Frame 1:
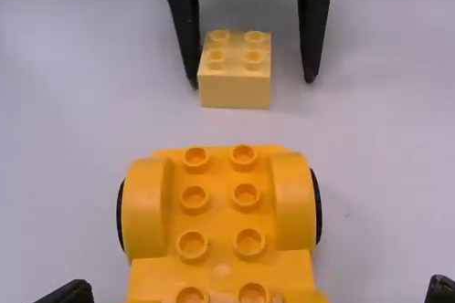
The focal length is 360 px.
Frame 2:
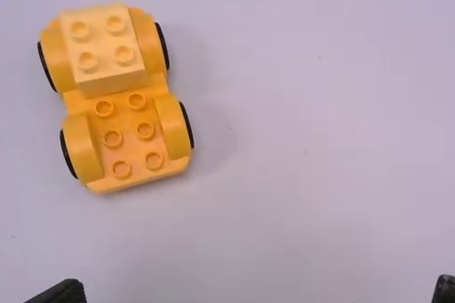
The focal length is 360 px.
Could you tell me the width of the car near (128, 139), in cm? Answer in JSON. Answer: {"result_cm": 5.1}
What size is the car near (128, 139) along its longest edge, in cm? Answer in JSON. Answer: {"result_cm": 8.7}
